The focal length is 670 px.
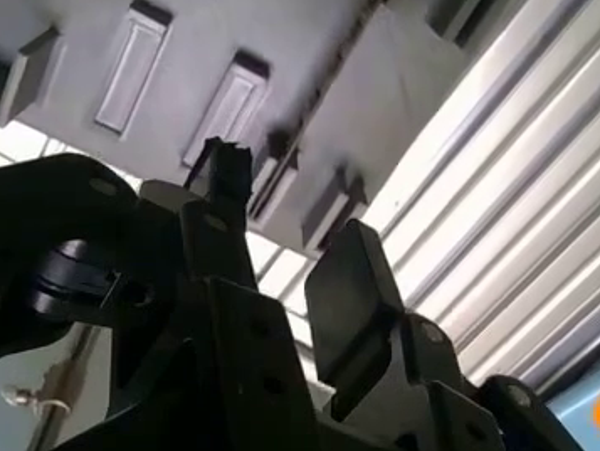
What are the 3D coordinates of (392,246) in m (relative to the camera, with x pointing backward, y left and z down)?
(-0.342, -0.047, 0.011)

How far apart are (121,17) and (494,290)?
0.750 ft

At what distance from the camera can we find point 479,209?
333 mm

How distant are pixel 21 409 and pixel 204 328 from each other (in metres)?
0.470

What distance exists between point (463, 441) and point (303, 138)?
22.6 cm

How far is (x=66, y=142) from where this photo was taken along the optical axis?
30.1 centimetres

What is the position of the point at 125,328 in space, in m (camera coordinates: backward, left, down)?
(-0.103, 0.028, 0.016)

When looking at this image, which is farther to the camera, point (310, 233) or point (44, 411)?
point (44, 411)

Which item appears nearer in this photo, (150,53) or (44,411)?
(150,53)

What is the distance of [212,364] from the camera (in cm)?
8.0

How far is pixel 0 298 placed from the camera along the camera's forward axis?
8.8 cm

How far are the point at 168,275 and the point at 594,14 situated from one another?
0.253 metres

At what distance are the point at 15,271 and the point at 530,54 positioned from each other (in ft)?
0.862

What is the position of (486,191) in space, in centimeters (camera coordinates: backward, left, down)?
(-32.8, -9.0, -1.6)

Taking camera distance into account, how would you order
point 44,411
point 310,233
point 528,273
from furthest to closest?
1. point 44,411
2. point 528,273
3. point 310,233

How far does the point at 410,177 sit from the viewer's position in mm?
323

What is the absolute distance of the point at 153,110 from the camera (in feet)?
0.964

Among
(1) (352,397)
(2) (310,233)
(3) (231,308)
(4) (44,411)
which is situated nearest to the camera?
(3) (231,308)

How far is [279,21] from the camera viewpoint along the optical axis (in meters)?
0.278

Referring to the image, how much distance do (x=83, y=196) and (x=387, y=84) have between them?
8.32 inches

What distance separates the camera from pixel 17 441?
1.634 feet

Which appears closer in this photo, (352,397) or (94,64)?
(352,397)

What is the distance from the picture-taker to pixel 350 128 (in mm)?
301
